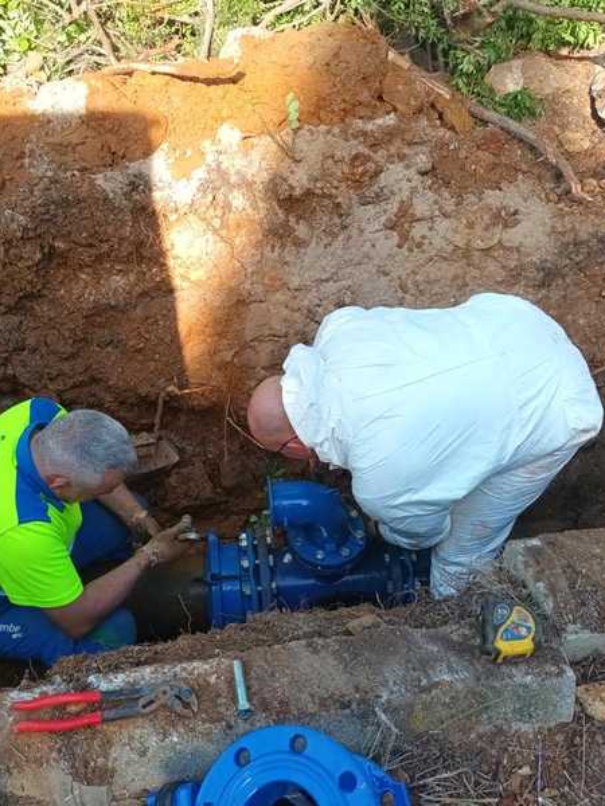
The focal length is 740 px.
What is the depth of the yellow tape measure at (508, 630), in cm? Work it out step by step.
Opposite edges: (501, 599), (501, 662)
True size: about 17.7 cm
Size in the image = 662 - 599 = 63 px
Distance from the camera = focal length * true size / size in the image = 740 * 17.7 / 63 = 207.9 cm
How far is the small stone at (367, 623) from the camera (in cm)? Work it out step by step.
Opposite edges: (345, 629), (381, 617)
True size: about 11.6 cm
Size in the image = sqrt((381 - 345)^2 + (629 - 617)^2) = 38 px
Distance from the camera = focal length * true size / size in the image = 740 * 11.6 / 38 = 225.9 cm
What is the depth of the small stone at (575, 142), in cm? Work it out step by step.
Opposite edges: (557, 140), (593, 138)
True size: about 18.9 cm
Size in the image = sqrt((593 - 557)^2 + (140 - 138)^2) = 36 px
Distance from the camera = focal length * true size / size in the image = 740 * 18.9 / 36 = 388.5 cm
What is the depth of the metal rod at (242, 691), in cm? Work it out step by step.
Opposite edges: (236, 658), (244, 716)
True size: about 15.9 cm
Size in the image = sqrt((244 - 236)^2 + (716 - 658)^2) = 59 px
Distance from the camera = focal length * true size / size in the image = 740 * 15.9 / 59 = 199.4 cm
